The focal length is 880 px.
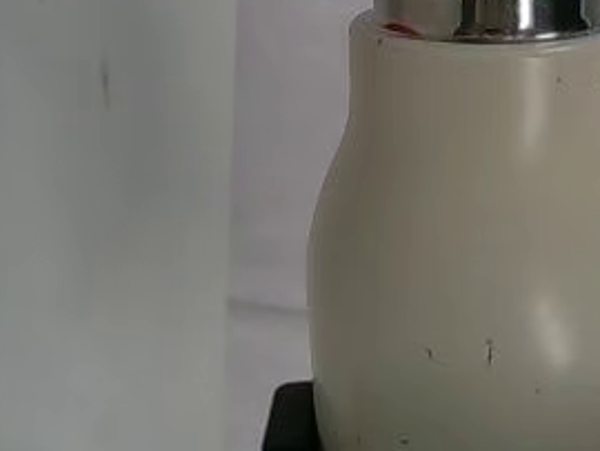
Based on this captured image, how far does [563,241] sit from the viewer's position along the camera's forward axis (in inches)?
4.93

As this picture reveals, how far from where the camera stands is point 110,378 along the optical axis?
1.211ft

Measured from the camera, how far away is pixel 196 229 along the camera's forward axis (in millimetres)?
461

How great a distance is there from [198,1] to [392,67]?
13.47 inches

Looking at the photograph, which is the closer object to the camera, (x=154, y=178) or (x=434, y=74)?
(x=434, y=74)

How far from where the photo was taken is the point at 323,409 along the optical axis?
0.156 m

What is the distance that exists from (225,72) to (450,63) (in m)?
0.383

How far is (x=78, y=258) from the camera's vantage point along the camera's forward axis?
0.339 meters

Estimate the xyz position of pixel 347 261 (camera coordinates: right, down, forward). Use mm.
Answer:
(8, 5, 141)

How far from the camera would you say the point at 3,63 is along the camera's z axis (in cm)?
28.4

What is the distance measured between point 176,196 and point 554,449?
12.36 inches

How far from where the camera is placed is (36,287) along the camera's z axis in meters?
0.310

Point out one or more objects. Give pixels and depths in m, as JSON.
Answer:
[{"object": "thermos", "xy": [487, 289], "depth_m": 0.127}]

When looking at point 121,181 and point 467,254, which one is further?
point 121,181

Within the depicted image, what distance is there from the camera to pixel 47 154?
1.029ft

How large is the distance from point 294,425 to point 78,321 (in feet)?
0.638

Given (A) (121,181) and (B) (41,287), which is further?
(A) (121,181)

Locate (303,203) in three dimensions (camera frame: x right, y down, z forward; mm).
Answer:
(3, -15, 559)
